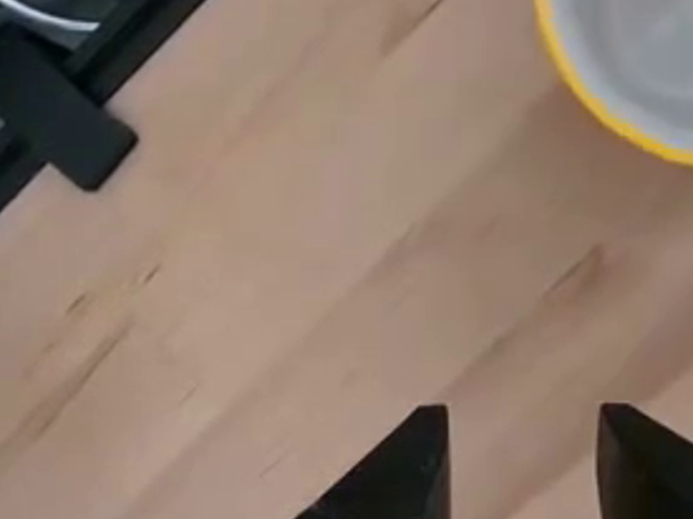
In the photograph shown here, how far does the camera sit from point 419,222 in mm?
275

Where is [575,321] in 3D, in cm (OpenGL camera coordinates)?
(7.6, -2.0, -26.6)

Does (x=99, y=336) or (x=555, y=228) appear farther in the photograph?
(x=99, y=336)

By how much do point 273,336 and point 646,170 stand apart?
0.137 meters

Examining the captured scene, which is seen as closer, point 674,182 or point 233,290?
point 674,182

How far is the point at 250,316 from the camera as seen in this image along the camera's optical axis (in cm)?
28.7

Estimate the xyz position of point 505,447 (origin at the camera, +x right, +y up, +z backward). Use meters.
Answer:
(0.054, -0.063, -0.271)

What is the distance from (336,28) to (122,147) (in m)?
0.082

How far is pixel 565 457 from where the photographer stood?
0.267m

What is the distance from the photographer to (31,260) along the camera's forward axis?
30.2 centimetres

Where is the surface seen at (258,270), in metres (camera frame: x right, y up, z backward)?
(-0.029, -0.004, -0.286)

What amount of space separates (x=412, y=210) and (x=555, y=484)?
10.4cm

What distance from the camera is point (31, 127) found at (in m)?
0.290

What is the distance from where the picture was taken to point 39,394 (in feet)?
0.992

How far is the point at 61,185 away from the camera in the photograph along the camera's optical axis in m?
0.299

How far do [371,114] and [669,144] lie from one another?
131 mm

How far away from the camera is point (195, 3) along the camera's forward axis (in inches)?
11.35

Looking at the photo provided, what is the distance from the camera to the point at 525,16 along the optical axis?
0.267 meters

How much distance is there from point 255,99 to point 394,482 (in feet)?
0.726

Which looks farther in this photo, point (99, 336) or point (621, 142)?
point (99, 336)

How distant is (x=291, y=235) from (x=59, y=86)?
90 mm
